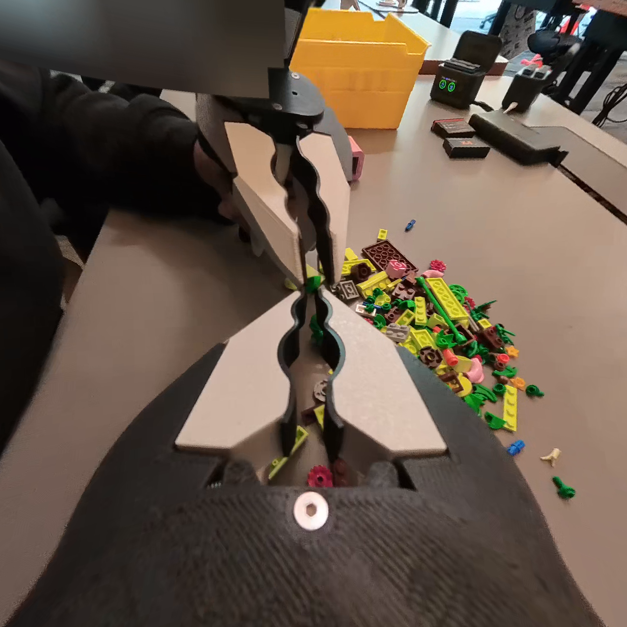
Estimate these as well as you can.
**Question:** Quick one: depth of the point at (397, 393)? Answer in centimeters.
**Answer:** 7.7 centimeters, roughly.

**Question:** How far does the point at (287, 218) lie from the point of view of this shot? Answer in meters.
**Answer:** Estimated at 0.140 meters.

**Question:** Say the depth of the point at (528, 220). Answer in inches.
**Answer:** Approximately 12.9 inches.

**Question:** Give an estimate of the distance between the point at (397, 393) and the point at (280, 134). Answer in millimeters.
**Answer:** About 177 millimeters.

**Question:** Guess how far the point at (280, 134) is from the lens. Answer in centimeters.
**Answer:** It's roughly 18.1 centimeters from the lens.

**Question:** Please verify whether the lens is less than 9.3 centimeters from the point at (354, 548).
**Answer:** Yes

